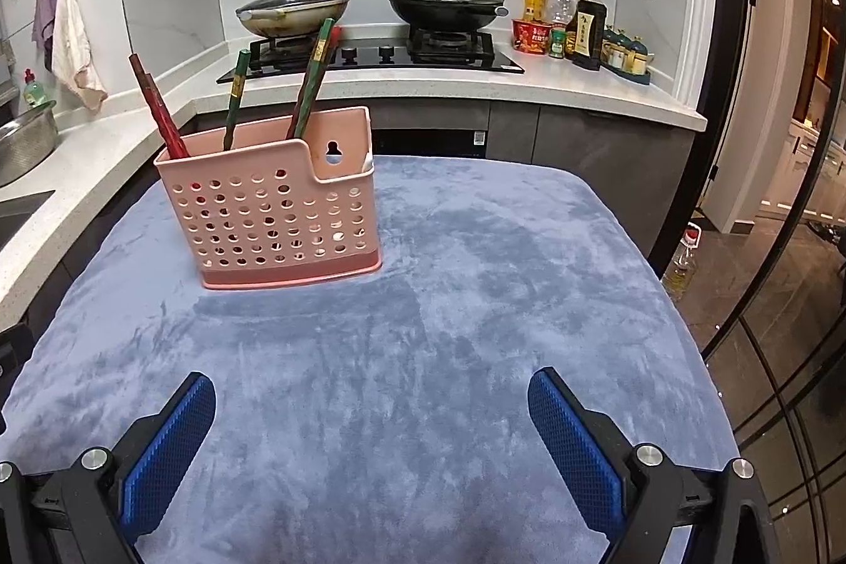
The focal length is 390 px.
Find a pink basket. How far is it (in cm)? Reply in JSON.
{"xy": [268, 212], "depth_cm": 31.5}
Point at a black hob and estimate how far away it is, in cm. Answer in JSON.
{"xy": [463, 52], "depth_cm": 88.8}
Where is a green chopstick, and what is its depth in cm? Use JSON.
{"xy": [244, 54], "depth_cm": 23.7}
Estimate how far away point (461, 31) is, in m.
0.882
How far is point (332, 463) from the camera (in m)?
0.235
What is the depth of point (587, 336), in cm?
28.8
